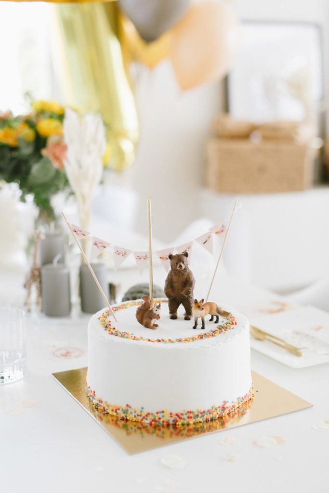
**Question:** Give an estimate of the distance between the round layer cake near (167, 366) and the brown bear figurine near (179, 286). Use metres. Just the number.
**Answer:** 0.138

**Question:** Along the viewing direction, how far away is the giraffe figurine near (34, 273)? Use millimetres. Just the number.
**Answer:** 1611

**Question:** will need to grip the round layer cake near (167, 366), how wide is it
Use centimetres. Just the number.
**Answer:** 20.3

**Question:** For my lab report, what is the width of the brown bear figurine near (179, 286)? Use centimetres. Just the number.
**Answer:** 3.9

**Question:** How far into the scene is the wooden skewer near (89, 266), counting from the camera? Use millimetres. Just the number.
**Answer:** 1211

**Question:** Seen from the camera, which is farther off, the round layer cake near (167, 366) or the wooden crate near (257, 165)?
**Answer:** wooden crate

